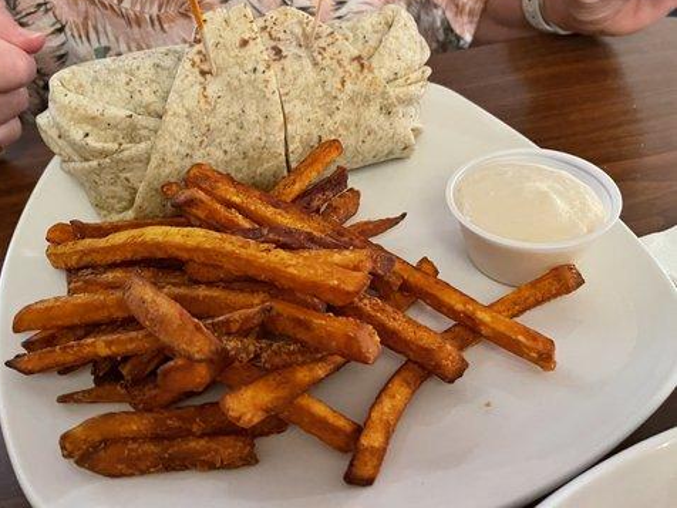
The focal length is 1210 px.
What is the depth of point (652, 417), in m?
0.454
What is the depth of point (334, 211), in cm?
52.9
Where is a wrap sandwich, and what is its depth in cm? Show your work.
Pixel: (236, 103)
Opposite edges: (46, 143), (424, 66)
Apparent size = √((424 − 46)² + (143 − 66)²) = 386 px
Actual size ≈ 17.1 cm
Depth = focal length × actual size ÷ apparent size = 1210 × 17.1 ÷ 386 = 53.6 cm
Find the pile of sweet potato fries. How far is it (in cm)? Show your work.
Pixel: (253, 320)
Opposite edges: (23, 342), (582, 282)
Apparent size = √((582 − 23)² + (342 − 282)²) = 562 px
Actual size ≈ 20.7 cm
Depth = focal length × actual size ÷ apparent size = 1210 × 20.7 ÷ 562 = 44.6 cm
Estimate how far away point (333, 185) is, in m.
0.530
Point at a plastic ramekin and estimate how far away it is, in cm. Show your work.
Pixel: (531, 254)
Opposite edges: (467, 252), (612, 180)
Apparent size = √((612 − 467)² + (252 − 180)²) = 162 px
Actual size ≈ 6.7 cm
Depth = focal length × actual size ÷ apparent size = 1210 × 6.7 ÷ 162 = 50.0 cm
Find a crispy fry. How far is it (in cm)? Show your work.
Pixel: (406, 271)
Opposite edges: (192, 168), (551, 356)
Apparent size = √((551 − 192)² + (356 − 168)²) = 405 px
Actual size ≈ 15.8 cm
Depth = focal length × actual size ÷ apparent size = 1210 × 15.8 ÷ 405 = 47.2 cm
